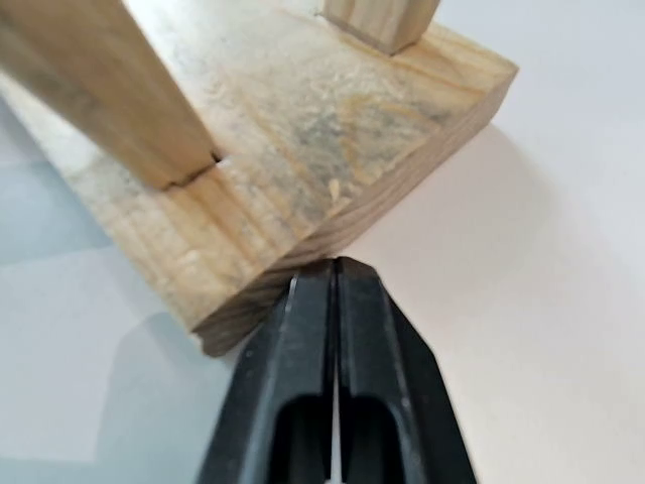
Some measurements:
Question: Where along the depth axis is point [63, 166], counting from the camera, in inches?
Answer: 3.2 in.

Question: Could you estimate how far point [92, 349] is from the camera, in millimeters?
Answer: 86 mm.

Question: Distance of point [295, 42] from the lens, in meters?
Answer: 0.109 m.

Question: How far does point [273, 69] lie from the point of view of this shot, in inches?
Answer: 4.0 in.

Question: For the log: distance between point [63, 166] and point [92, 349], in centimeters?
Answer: 5.0 cm.

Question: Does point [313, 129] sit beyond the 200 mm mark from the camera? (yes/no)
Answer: No.

